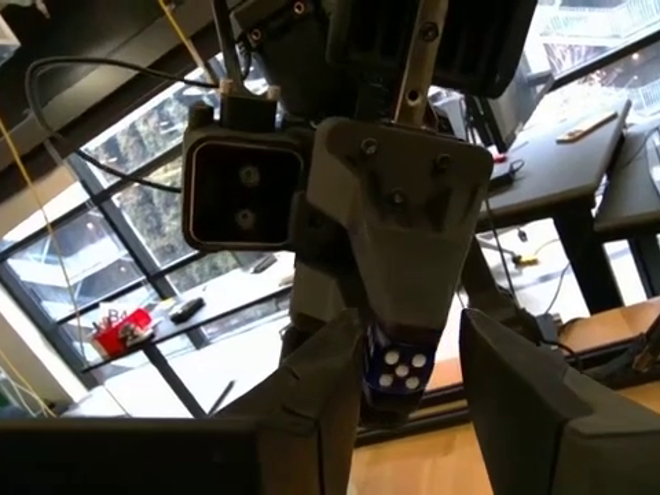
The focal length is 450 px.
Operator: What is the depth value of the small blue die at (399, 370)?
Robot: Close to 0.156 metres.
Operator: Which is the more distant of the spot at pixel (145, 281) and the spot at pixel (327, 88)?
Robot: The spot at pixel (145, 281) is further away.
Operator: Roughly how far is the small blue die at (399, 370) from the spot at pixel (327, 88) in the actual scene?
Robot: Just about 0.138 metres.
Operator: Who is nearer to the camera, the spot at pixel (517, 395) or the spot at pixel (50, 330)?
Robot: the spot at pixel (517, 395)
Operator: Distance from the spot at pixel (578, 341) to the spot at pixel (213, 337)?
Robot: I get 3.612 metres.
